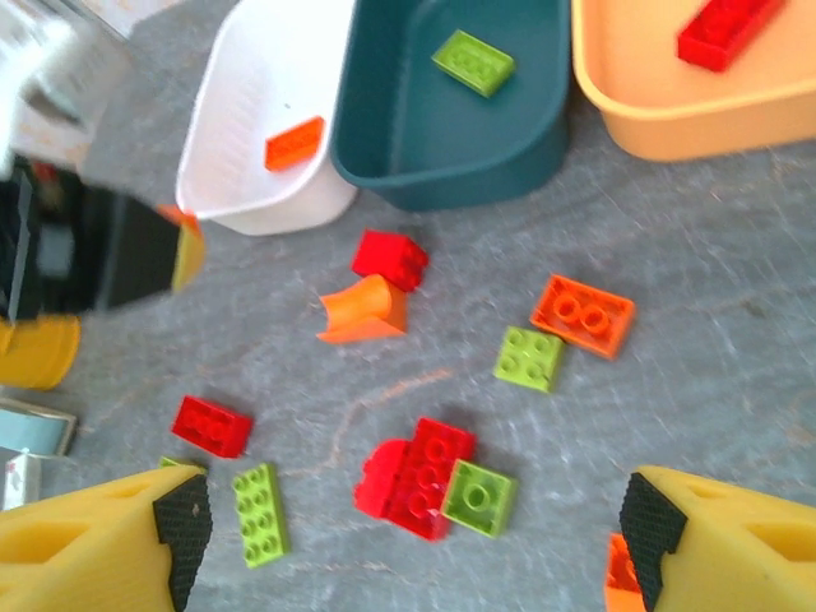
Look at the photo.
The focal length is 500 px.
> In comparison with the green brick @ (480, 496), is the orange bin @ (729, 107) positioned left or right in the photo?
right
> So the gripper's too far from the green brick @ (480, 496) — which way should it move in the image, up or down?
down
